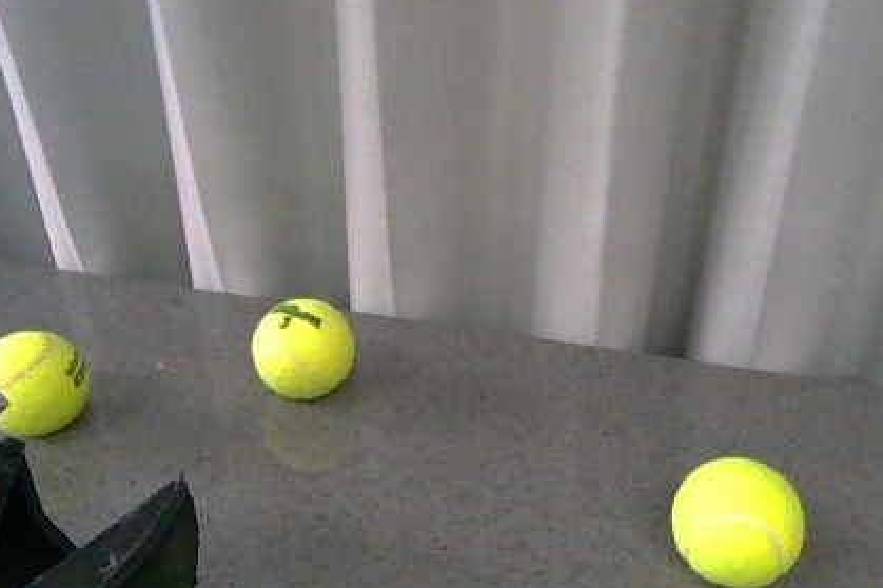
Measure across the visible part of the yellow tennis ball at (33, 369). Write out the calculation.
True size ≈ 6.6 cm
Edges: (22, 332), (52, 431)
Size in the image = √((52 − 22)² + (431 − 332)²) = 103 px
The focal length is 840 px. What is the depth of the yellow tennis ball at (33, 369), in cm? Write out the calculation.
Depth = focal length × true size / size in the image = 840 × 6.6 / 103 = 53.8 cm
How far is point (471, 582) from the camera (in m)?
0.453
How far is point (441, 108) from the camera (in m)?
0.605
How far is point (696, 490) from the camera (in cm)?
44.3
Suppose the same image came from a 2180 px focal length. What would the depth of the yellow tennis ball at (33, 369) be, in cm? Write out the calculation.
Depth = focal length × true size / size in the image = 2180 × 6.6 / 103 = 139.7 cm
